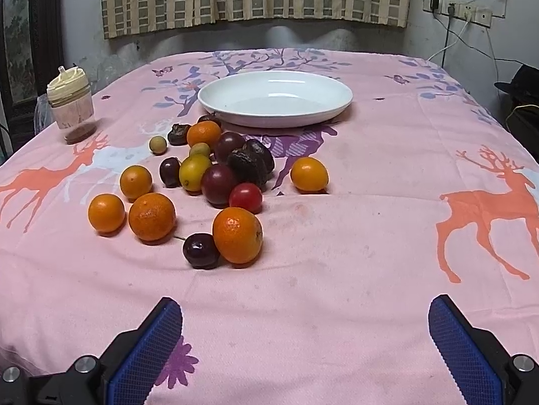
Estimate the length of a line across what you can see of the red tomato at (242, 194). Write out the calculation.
Actual size ≈ 3.0 cm
Edges: (231, 191), (262, 201)
Size in pixels = √((262 - 231)² + (201 - 191)²) = 33 px
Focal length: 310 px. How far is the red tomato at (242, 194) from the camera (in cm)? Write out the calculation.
Distance = focal length · actual size / size in pixels = 310 · 3.0 / 33 = 28.2 cm
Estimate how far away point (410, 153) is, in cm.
37.9
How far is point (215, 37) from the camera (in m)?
1.207
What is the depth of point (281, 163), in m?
0.363
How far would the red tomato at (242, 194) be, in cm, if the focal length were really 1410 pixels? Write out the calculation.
Distance = focal length · actual size / size in pixels = 1410 · 3.0 / 33 = 128.2 cm
